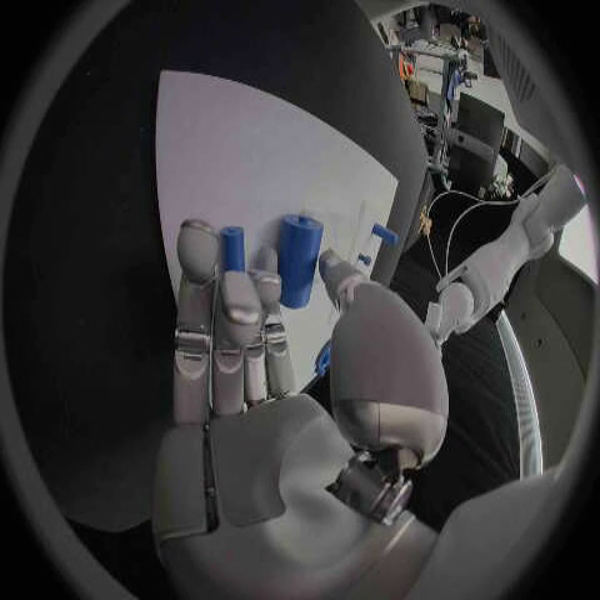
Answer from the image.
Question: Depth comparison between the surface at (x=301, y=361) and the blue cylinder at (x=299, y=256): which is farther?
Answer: the surface at (x=301, y=361)

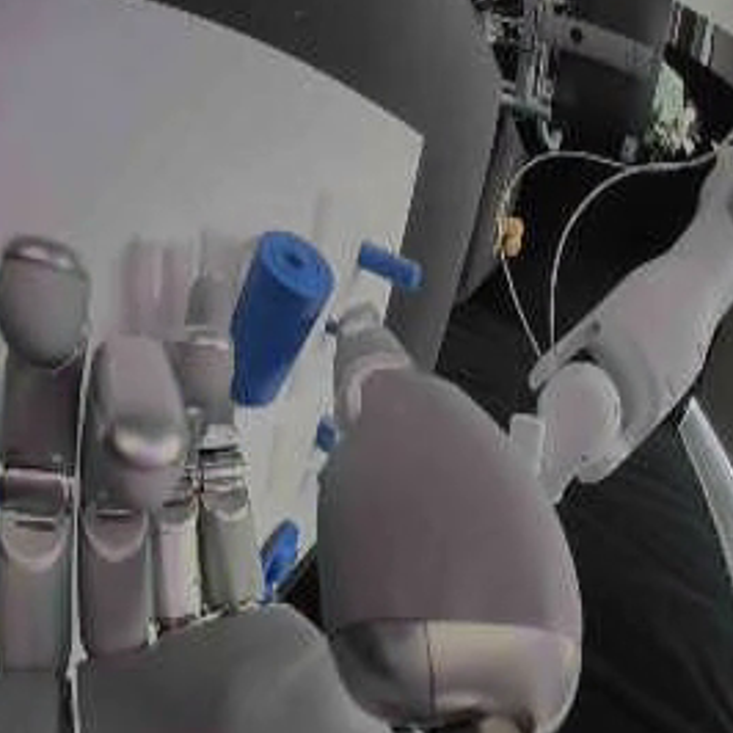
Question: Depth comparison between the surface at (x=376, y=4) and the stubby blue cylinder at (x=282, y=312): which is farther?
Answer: the surface at (x=376, y=4)

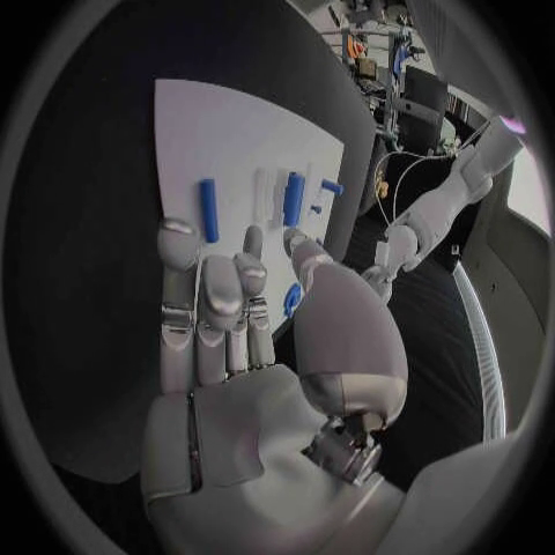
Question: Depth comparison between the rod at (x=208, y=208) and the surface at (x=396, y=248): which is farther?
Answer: the surface at (x=396, y=248)

